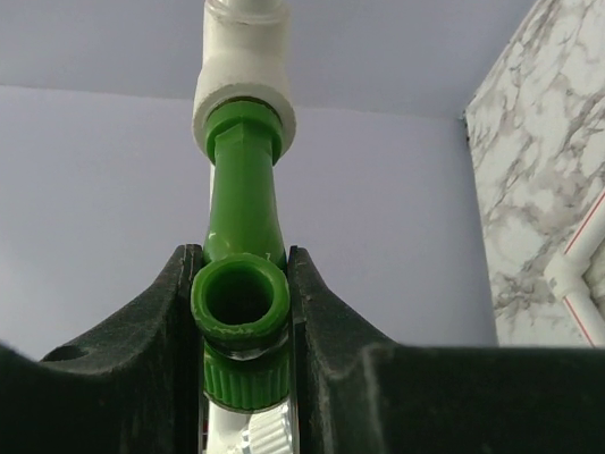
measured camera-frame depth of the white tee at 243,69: 17.1 centimetres
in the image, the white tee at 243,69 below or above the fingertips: above
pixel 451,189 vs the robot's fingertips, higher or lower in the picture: higher
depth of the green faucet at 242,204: 13.4 centimetres
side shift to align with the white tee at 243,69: 0.3 centimetres left
